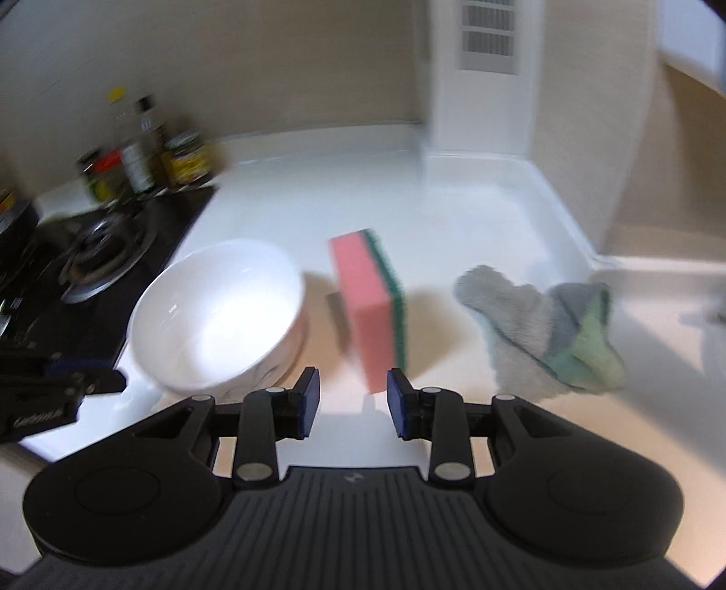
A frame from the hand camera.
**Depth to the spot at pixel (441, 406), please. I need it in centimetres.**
The spot at pixel (441, 406) sits about 8.6 centimetres away.

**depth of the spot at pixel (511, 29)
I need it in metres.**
About 0.300 metres.

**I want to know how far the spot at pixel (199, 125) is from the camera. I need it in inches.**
Around 22.6 inches.

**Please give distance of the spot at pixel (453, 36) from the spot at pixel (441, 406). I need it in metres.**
Close to 0.442 metres.

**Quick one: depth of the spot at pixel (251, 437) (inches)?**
About 2.7 inches from the camera.

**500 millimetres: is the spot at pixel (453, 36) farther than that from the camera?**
No.

